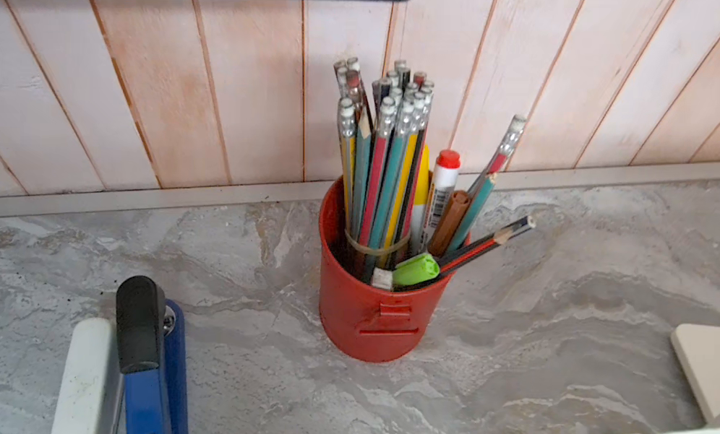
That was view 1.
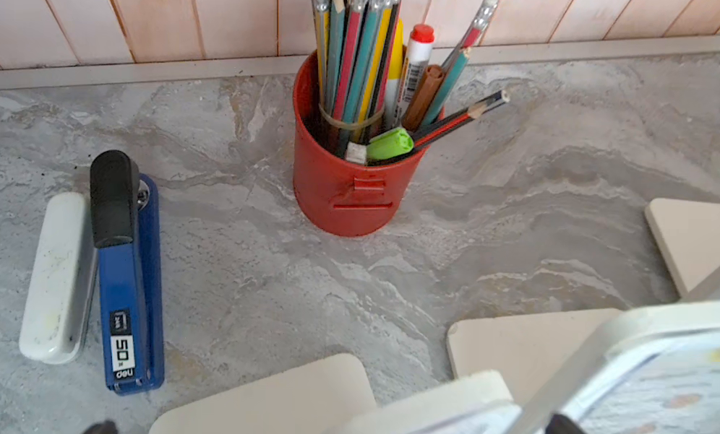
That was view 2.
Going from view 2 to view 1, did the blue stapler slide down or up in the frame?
down
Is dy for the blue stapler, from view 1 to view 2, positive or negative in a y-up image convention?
positive
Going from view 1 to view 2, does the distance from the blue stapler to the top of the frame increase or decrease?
decrease
